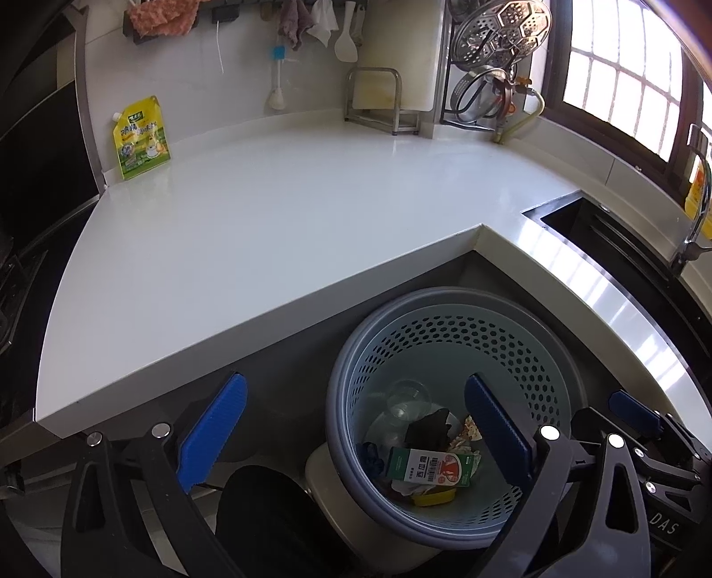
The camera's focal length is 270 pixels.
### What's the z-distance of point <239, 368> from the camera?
204 mm

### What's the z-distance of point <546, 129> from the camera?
537 mm

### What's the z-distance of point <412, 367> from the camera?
369 mm

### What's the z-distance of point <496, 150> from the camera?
584 mm

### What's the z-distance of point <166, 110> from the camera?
395 mm

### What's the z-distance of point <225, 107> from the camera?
482 mm

